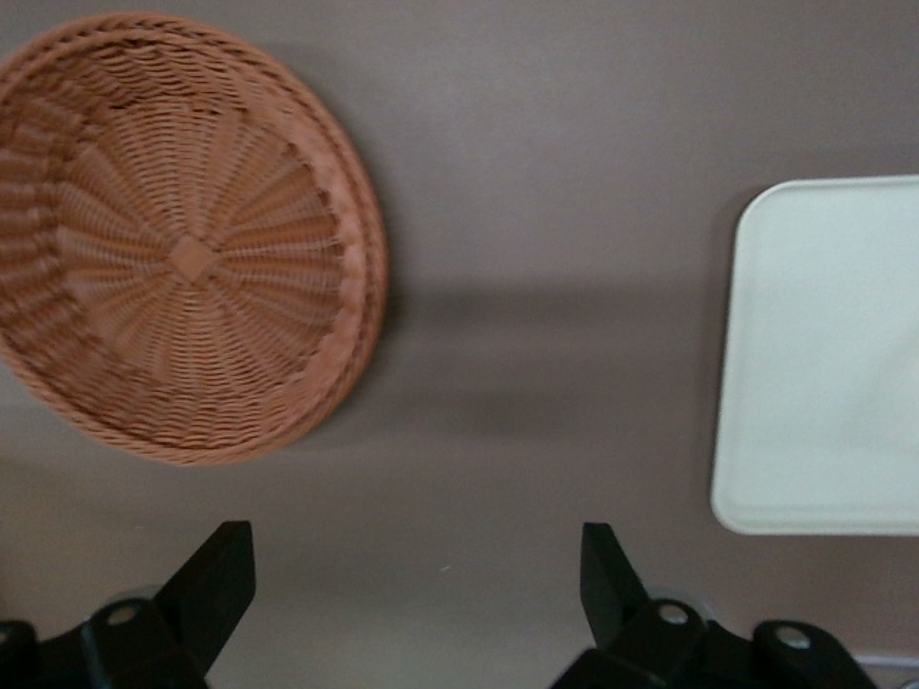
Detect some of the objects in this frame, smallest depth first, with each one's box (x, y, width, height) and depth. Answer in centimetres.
- brown wicker basket: [0, 13, 386, 451]; 40.4 cm
- white plastic tray: [712, 177, 207, 357]; 41.7 cm

